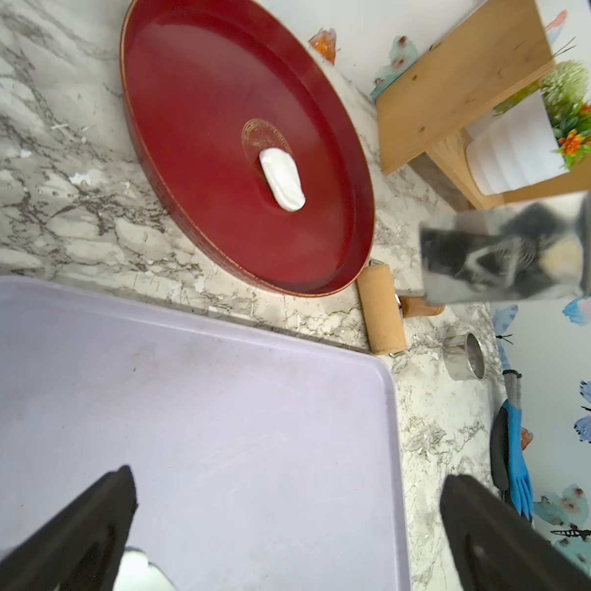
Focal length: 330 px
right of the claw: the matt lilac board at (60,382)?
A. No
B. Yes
A.
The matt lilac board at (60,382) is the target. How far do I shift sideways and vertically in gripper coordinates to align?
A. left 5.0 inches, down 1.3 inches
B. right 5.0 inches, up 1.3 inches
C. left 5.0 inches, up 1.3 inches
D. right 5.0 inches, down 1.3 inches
A.
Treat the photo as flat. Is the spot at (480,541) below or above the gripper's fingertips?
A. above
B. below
B.
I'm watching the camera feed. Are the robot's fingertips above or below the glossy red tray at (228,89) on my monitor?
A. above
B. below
B.
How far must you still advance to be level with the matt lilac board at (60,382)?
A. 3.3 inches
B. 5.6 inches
A.
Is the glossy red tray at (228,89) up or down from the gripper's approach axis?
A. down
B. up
B.
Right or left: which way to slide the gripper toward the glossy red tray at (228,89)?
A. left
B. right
A.
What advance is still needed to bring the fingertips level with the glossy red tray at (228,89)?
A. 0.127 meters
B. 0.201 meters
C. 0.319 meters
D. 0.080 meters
C.
